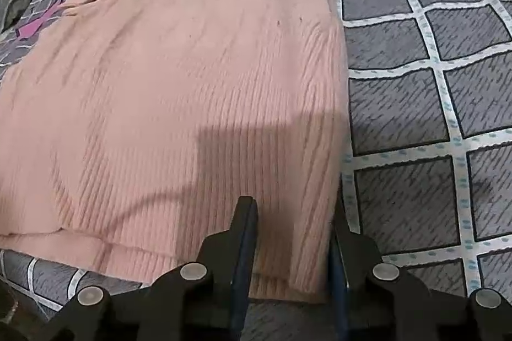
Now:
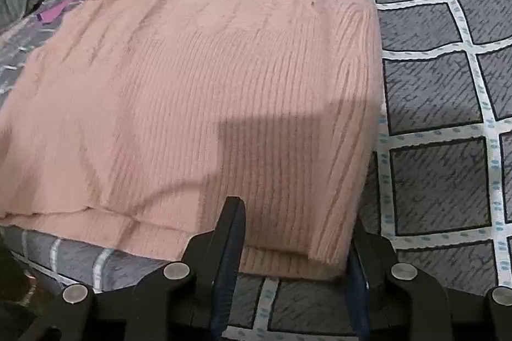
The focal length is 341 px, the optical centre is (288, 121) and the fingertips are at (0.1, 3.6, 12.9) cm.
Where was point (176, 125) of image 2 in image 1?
[145, 147]
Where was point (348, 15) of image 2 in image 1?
[314, 34]
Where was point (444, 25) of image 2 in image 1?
[411, 41]
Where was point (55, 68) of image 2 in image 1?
[31, 85]
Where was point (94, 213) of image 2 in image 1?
[67, 234]
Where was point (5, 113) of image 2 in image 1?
out of view
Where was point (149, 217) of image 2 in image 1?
[119, 239]
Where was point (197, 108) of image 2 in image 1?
[165, 129]
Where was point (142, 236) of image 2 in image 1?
[113, 258]
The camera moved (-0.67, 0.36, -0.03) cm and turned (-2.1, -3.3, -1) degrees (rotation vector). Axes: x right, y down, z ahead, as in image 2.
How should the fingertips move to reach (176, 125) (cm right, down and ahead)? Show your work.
Match in image 1: (145, 147)
Lens distortion: too large to triangulate
Depth by eye ≈ 14.9 cm
Right of the camera ≈ -5.1 cm
Down from the camera ≈ 0.2 cm
Offset = (right, down, depth) − fingertips = (-5.1, 0.2, 14.9) − (0.1, 3.6, 12.9) = (-5.2, -3.4, 2.0) cm
If I closed now, would that point be between the fingertips? no
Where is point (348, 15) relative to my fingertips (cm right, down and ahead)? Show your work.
Match in image 1: (314, 34)
Lens distortion: too large to triangulate
Depth by eye ≈ 14.1 cm
Right of the camera ≈ 2.6 cm
Down from the camera ≈ -4.6 cm
Offset = (right, down, depth) − fingertips = (2.6, -4.6, 14.1) − (0.1, 3.6, 12.9) = (2.5, -8.2, 1.2) cm
If I closed now, would that point be between the fingertips? no
